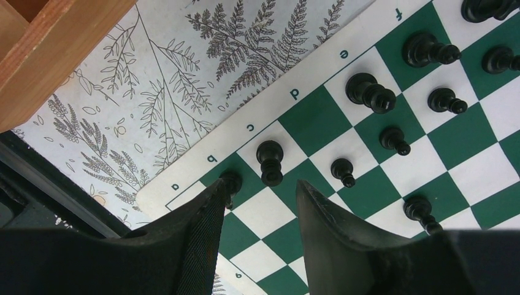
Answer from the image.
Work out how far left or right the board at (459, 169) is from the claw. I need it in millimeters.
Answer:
right by 146 mm
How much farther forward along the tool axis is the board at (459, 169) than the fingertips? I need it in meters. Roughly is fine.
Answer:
approximately 0.03 m
